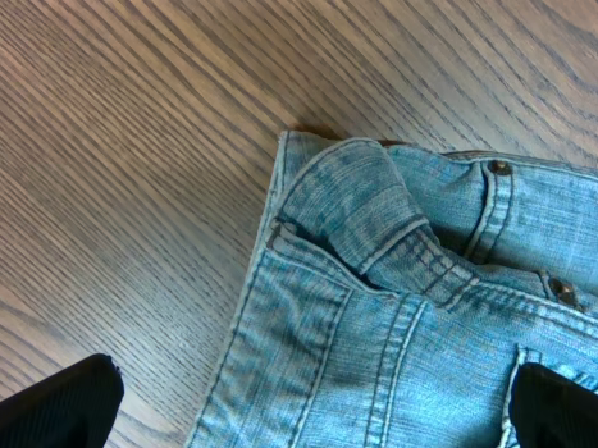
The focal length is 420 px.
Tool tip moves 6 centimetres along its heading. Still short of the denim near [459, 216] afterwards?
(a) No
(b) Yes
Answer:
(b) Yes
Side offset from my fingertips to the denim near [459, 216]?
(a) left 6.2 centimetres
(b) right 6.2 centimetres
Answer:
(b) right 6.2 centimetres
